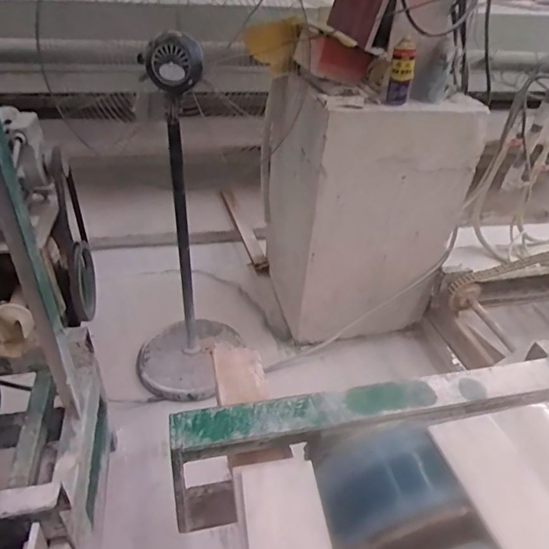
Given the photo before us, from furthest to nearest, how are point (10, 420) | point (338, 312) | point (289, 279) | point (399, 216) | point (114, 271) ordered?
1. point (114, 271)
2. point (289, 279)
3. point (338, 312)
4. point (399, 216)
5. point (10, 420)

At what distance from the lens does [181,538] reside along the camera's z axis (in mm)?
1154

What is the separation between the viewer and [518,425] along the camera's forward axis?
0.640 metres

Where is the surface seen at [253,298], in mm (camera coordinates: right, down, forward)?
(-93, 107, 2005)

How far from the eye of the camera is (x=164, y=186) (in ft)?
8.714

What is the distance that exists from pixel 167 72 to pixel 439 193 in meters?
0.921

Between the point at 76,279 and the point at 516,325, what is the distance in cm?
187.4

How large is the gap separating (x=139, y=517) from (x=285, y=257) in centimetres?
111.5

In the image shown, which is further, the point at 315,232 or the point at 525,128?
the point at 525,128

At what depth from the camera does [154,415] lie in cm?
149.1

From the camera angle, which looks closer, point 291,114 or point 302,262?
point 291,114

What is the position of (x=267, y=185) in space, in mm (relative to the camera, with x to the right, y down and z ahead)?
(-26, -342, 1715)

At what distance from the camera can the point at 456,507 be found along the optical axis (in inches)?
22.06

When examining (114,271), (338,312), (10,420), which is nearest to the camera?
(10,420)

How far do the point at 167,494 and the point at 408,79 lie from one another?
134.2cm

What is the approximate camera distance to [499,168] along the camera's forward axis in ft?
7.250

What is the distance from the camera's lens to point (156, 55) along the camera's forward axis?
1043 mm

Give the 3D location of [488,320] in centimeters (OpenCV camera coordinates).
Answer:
(72.7, 15.8, 151.2)

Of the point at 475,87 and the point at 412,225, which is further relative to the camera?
the point at 475,87

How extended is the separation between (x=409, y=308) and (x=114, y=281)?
4.194 feet

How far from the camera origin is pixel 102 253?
2.237 meters

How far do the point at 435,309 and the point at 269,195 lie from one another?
80.6 centimetres

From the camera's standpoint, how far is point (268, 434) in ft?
2.151
